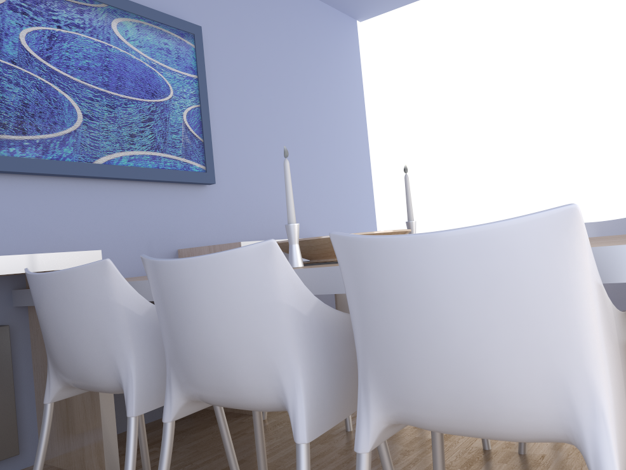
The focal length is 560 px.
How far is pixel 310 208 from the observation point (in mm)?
4015

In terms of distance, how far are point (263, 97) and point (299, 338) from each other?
9.10 ft

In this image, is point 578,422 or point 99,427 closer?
point 578,422

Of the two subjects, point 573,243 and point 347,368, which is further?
point 347,368

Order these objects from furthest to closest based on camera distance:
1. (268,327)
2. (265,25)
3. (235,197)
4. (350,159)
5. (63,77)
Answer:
(350,159), (265,25), (235,197), (63,77), (268,327)

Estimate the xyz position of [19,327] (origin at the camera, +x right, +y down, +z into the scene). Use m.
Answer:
(-1.20, 0.38, 2.29)

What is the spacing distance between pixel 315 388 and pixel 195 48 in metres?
2.47

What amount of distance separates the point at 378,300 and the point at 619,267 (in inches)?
17.1

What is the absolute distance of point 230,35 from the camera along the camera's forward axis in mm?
3505

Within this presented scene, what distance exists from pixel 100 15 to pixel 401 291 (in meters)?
2.37

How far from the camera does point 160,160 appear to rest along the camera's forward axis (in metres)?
2.88

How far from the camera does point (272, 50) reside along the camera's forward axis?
3.84 m

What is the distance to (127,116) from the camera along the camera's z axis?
8.98 feet

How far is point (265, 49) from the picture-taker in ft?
12.4

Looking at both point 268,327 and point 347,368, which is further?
point 347,368

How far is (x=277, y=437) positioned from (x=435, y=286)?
65.7 inches

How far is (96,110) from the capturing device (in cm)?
260

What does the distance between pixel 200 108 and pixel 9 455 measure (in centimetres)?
191

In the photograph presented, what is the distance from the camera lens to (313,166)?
4.10m

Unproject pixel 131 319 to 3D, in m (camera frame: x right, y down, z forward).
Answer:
(-0.50, 0.23, 1.53)

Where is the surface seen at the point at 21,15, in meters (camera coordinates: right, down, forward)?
(-1.22, -0.92, 2.35)

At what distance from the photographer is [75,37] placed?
8.36ft

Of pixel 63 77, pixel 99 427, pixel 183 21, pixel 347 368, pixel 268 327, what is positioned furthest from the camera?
pixel 183 21
